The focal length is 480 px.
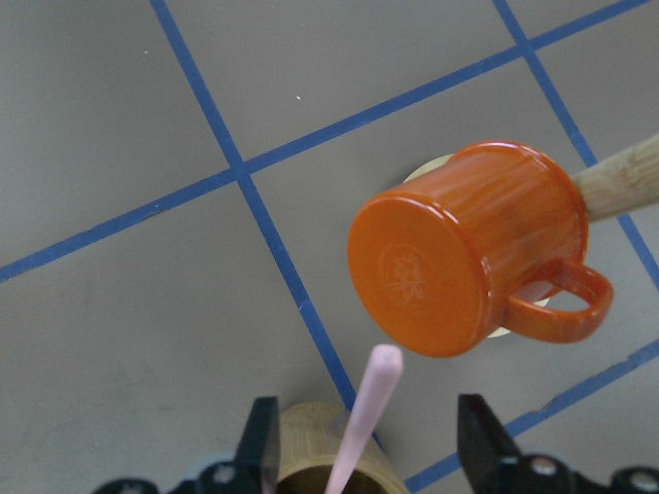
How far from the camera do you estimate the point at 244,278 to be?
1.049ft

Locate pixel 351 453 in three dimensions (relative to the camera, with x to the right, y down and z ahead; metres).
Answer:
(0.007, 0.068, 0.157)

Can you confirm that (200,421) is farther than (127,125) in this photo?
No

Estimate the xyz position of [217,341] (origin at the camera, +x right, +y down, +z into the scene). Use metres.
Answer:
(-0.074, 0.061, 0.313)

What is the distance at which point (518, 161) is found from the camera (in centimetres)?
18.7

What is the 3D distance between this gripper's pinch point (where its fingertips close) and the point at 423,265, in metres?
0.056

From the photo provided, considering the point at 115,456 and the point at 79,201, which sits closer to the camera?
the point at 115,456

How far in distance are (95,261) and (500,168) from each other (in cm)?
25.9

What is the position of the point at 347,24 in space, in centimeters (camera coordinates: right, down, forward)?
(1.2, -16.4, 35.2)

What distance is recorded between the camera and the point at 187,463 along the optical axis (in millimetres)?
300

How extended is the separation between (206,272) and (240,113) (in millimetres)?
113

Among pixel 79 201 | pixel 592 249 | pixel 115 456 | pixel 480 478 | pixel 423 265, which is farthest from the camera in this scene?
pixel 592 249

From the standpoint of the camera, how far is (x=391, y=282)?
0.182 m

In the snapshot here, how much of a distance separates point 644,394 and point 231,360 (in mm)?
282

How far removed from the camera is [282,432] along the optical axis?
0.812 ft

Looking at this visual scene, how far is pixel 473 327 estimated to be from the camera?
16.0 centimetres

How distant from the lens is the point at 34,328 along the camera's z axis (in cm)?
30.6

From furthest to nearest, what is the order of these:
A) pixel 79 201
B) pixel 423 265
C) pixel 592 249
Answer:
1. pixel 592 249
2. pixel 79 201
3. pixel 423 265

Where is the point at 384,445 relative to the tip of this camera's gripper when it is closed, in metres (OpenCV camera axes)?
(0.023, 0.071, 0.151)

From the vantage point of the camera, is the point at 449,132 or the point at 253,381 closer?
the point at 253,381

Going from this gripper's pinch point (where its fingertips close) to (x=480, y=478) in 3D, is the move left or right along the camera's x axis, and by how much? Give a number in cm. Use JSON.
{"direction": "right", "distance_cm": 2.9}

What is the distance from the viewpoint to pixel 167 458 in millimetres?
300

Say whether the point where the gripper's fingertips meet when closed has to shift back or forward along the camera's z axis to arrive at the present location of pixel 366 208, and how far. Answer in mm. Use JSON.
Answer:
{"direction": "forward", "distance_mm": 20}

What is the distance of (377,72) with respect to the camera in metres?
0.348

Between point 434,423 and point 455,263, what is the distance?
194mm

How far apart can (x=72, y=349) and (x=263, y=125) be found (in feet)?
0.636

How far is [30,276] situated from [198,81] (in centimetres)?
17.2
